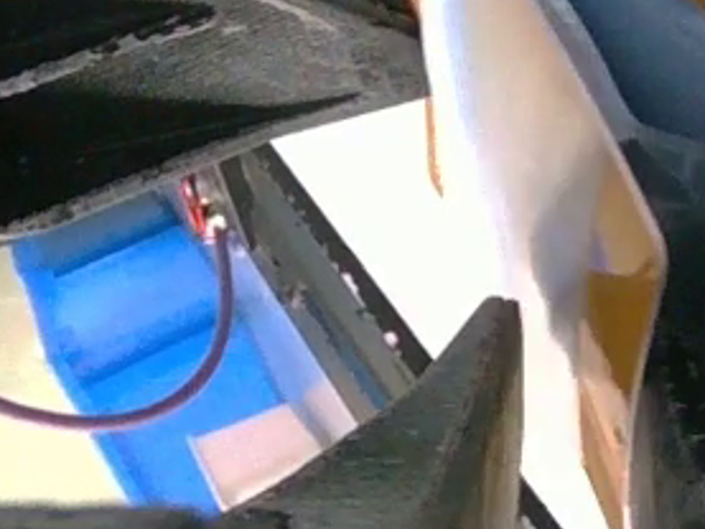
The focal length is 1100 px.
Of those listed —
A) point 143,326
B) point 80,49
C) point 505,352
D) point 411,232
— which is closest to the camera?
point 505,352

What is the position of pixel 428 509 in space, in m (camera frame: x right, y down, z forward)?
(0.006, 0.017, 0.079)

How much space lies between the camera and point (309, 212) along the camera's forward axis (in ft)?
1.22

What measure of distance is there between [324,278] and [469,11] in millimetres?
258

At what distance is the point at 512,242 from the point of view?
155 mm

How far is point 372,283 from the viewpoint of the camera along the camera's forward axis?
0.33 metres

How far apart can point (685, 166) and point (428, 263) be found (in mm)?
151

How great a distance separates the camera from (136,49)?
0.17 meters

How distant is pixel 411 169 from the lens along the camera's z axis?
0.23 metres

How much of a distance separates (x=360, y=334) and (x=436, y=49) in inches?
9.13

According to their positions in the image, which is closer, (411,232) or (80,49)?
(80,49)

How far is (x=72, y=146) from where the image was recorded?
0.19 metres

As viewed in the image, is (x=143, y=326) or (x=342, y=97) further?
(x=143, y=326)

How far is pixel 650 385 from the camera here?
4.23 inches

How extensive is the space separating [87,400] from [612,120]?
2.116 ft

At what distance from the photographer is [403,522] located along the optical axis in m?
0.08

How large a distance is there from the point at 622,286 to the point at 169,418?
2.120 feet

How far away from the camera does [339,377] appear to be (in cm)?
44.0

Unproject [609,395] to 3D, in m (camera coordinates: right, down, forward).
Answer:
(0.032, 0.016, 0.134)

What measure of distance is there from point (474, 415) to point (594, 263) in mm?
35

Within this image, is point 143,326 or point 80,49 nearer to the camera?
point 80,49

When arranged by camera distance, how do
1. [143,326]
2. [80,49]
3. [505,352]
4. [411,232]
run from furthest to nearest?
1. [143,326]
2. [411,232]
3. [80,49]
4. [505,352]

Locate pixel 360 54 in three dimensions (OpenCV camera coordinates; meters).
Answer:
(0.002, -0.033, 0.172)
